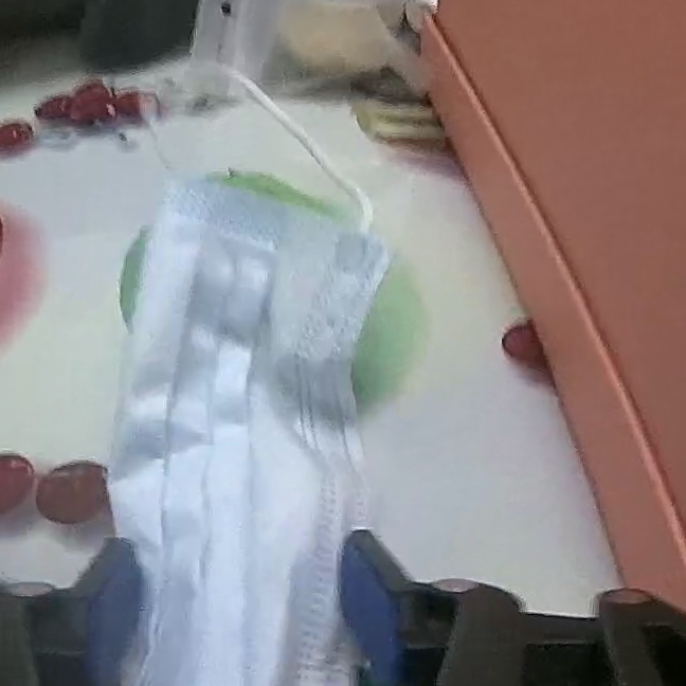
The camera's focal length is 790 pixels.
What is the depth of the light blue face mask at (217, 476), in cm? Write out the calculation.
Real size ~ 5.4 cm
Edge pixels: (109, 471), (363, 483)
Size in the image = sqrt((363 - 109)**2 + (483 - 471)**2) = 254 px
Distance = focal length * real size / size in the image = 790 * 5.4 / 254 = 16.8 cm
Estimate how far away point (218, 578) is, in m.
0.144
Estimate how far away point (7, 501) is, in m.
0.191
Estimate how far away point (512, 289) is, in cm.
23.3
